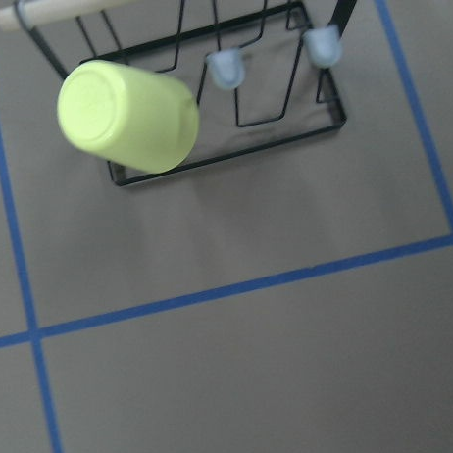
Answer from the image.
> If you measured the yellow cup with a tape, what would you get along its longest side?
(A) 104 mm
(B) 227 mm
(A)
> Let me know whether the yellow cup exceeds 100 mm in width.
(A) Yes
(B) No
(B)
